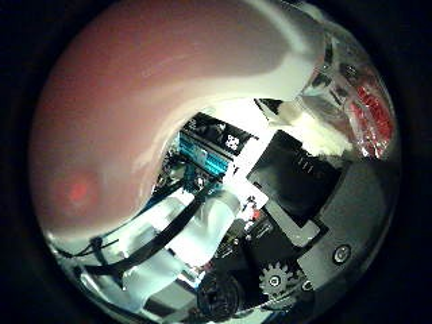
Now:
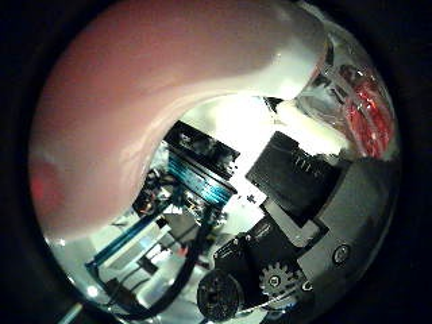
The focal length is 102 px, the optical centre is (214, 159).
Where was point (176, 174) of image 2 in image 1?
[186, 153]
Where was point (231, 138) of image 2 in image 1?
[228, 116]
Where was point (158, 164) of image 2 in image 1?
[171, 144]
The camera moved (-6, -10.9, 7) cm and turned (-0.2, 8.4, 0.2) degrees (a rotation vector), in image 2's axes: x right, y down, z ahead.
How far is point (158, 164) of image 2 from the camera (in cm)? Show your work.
In image 1: (171, 144)
Lens distortion: too large to triangulate
Estimated depth ≈ 43.8 cm
